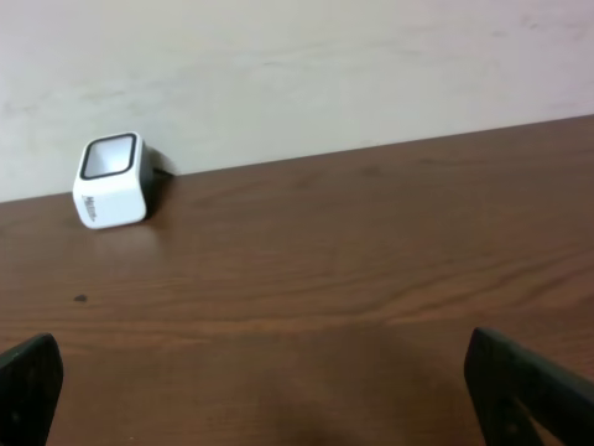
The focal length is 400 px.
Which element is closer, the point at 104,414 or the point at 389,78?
the point at 104,414

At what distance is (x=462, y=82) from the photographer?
56.5 cm

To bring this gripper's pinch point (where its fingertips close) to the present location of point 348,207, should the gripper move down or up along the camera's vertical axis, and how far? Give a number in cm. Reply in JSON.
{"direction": "up", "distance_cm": 5.2}

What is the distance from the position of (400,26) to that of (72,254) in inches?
19.61

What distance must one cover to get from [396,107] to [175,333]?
43.0cm

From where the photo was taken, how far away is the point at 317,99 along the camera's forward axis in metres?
0.567

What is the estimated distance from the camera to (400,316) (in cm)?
32.1

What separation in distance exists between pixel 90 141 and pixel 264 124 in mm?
246

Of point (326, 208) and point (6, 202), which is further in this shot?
point (6, 202)

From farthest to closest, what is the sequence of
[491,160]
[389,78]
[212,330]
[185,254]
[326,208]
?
[389,78]
[491,160]
[326,208]
[185,254]
[212,330]

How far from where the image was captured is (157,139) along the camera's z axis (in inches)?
23.09

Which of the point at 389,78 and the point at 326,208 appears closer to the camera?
the point at 326,208

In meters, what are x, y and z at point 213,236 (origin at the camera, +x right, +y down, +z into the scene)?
(-0.097, 0.015, 0.454)

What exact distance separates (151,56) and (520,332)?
1.696 ft

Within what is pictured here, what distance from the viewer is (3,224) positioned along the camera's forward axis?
1.819ft

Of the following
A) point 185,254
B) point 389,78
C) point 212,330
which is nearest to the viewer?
point 212,330

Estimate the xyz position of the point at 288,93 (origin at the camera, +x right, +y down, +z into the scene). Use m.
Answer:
(-0.013, -0.181, 0.561)

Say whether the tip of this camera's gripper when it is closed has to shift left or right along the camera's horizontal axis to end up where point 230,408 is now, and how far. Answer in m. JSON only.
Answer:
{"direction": "left", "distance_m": 0.035}

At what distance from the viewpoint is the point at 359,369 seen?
284 mm

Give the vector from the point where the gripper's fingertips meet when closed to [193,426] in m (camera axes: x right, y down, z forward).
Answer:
(-0.059, 0.100, 0.164)

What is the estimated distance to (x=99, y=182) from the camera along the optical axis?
0.475m

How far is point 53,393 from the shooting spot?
3.35 inches

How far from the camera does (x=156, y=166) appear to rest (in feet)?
1.996

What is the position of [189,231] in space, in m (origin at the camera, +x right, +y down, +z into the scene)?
(-0.129, 0.010, 0.471)

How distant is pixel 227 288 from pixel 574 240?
1.019 feet

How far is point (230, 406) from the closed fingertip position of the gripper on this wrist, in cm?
19.9

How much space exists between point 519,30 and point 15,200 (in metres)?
0.784
